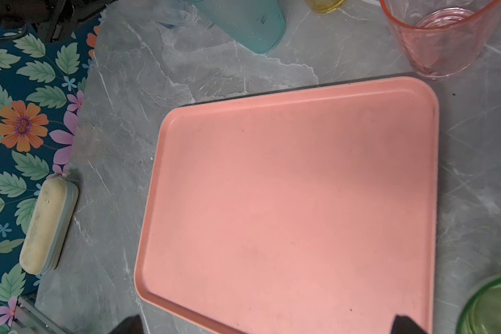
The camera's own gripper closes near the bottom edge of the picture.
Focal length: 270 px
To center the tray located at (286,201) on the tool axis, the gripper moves 1.2 inches to the right and 3.0 inches down.
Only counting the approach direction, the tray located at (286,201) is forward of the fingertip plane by 8.1 inches.
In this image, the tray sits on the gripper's right.
